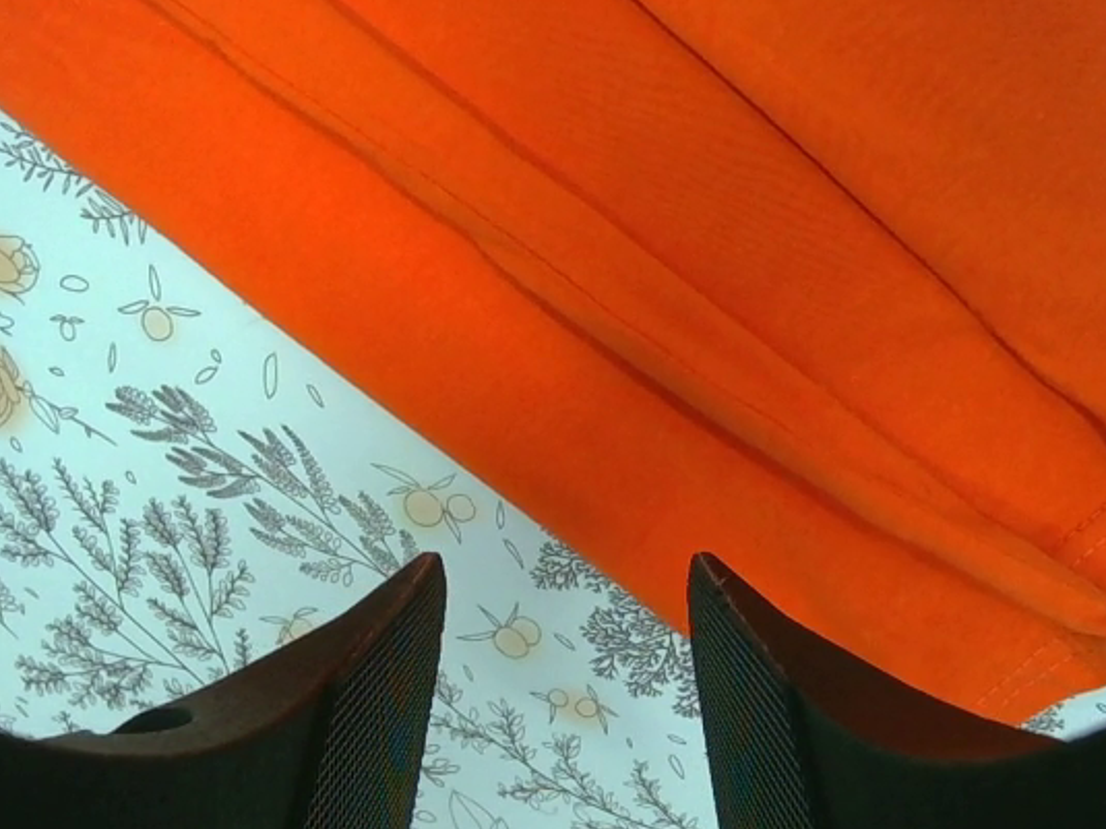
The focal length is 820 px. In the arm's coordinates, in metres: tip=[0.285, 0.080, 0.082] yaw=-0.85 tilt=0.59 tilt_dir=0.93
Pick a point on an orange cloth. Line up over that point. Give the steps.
Orange cloth: at (815, 271)
Going straight down, the gripper lands at: (604, 462)
Error right in the picture ≈ 0.051 m
Error up in the picture ≈ 0.049 m
Picture right, in the arm's axes = (cos(yaw), sin(yaw)) = (cos(-0.85), sin(-0.85)) = (0.660, -0.751)
Picture up, in the arm's axes = (-sin(yaw), cos(yaw)) = (0.751, 0.660)
Move = error right · picture right + error up · picture up = 0.051 · (0.660, -0.751) + 0.049 · (0.751, 0.660) = (0.070, -0.006) m
New position = tip + move = (0.285, 0.080) + (0.070, -0.006) = (0.355, 0.074) m
Length of the move = √(0.070² + (-0.006)²) = 0.070 m
Lined up to begin with (within 0.02 m)? 0.070 ≥ 0.02, so no
